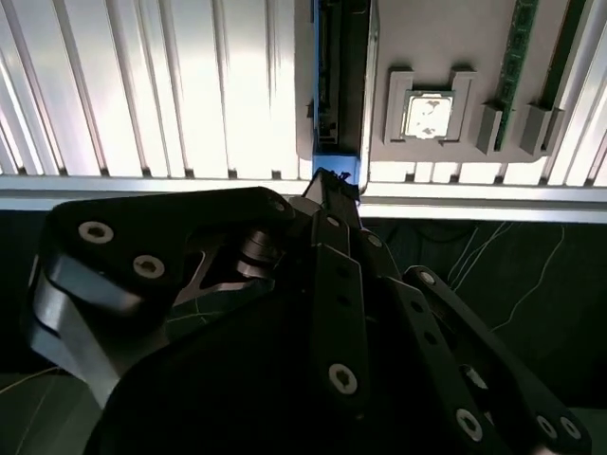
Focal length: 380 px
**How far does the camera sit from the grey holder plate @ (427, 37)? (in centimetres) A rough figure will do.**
That's 27cm.

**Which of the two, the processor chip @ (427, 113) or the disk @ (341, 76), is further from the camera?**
I think the processor chip.

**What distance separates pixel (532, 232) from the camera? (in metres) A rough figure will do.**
It's about 1.30m away.

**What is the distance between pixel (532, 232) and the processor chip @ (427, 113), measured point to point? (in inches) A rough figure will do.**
The distance is about 49in.

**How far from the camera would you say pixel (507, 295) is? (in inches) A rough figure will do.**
About 56in.

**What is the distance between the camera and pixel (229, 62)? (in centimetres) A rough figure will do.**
Looks like 29cm.

